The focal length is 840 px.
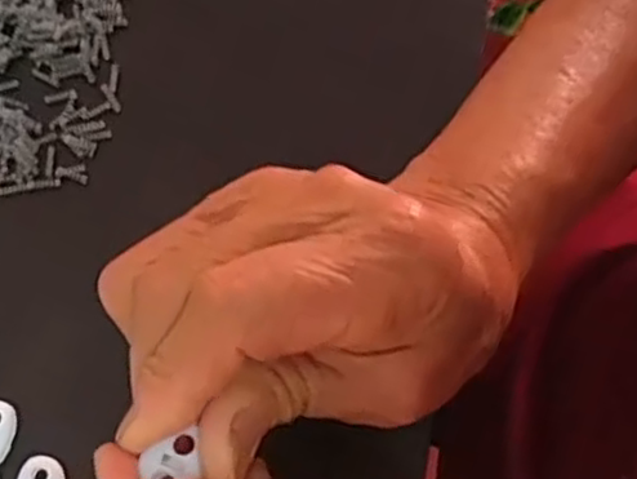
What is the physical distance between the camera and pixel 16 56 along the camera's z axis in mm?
315

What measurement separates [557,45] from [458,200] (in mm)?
74

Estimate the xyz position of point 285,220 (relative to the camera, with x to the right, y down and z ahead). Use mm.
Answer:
(-8, -4, 189)

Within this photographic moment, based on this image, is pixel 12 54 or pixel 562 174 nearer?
pixel 562 174

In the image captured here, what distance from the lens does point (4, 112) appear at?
0.303 meters

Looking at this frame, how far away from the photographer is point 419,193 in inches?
10.05

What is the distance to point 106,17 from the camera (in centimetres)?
32.2

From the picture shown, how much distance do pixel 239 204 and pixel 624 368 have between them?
0.184 metres

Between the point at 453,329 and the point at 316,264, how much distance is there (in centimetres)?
4.1

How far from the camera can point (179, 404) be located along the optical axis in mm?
180

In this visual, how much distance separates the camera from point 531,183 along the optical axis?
0.830 ft

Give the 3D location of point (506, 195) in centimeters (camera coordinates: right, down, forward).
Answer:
(5.3, -1.2, 25.0)

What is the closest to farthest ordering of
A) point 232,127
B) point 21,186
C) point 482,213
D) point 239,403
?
point 239,403 < point 482,213 < point 21,186 < point 232,127

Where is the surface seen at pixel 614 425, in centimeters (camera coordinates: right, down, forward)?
(10.7, 6.8, 31.5)

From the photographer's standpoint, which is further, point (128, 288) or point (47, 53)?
point (47, 53)

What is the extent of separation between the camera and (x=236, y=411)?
18.8cm

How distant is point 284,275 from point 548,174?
0.368 ft

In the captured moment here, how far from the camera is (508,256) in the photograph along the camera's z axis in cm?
23.9

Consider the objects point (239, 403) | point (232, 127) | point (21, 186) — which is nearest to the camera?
point (239, 403)

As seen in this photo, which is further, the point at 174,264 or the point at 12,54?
the point at 12,54

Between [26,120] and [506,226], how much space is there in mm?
174

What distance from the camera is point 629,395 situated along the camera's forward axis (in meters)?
0.310
